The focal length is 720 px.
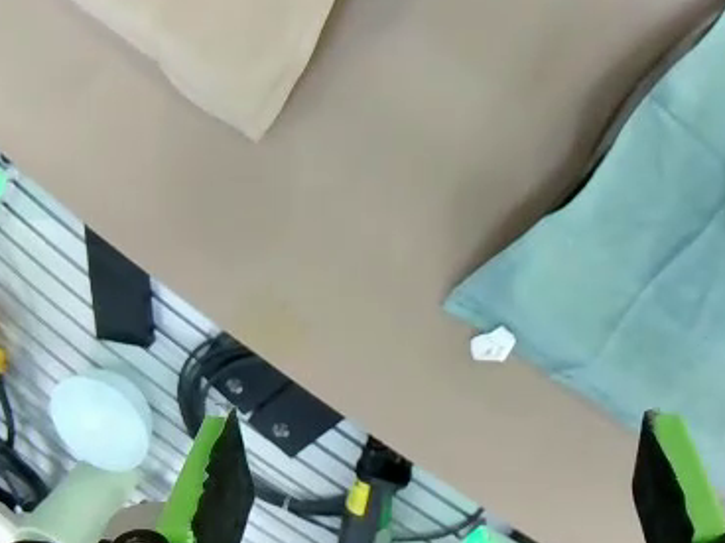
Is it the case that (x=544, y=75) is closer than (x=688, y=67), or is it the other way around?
(x=688, y=67)

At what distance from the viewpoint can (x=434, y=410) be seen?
0.482 meters

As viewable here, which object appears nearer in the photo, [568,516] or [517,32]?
[517,32]

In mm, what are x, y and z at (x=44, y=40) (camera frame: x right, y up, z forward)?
(-214, 150, 426)

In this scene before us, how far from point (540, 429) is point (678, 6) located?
290 mm

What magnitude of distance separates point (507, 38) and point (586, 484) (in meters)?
0.318

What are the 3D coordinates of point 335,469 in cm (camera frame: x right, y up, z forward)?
(-2.9, -20.0, 70.7)

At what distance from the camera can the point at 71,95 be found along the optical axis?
0.438m

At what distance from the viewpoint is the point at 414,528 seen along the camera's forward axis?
2.385 ft

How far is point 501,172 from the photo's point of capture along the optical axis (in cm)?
40.5

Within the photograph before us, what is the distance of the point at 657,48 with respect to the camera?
35.7 cm

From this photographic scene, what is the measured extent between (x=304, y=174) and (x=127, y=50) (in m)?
0.139

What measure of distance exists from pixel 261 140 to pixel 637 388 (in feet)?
0.915

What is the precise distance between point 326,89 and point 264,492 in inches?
19.13

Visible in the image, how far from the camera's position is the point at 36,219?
65.9 cm

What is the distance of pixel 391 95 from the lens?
399mm

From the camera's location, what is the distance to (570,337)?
414mm

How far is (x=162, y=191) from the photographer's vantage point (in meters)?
0.453

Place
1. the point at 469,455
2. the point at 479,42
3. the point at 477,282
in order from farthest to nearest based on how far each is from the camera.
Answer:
the point at 469,455 > the point at 477,282 > the point at 479,42

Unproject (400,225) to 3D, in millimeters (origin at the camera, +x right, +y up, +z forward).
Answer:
(23, 28, 431)

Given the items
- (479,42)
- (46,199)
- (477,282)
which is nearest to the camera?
(479,42)
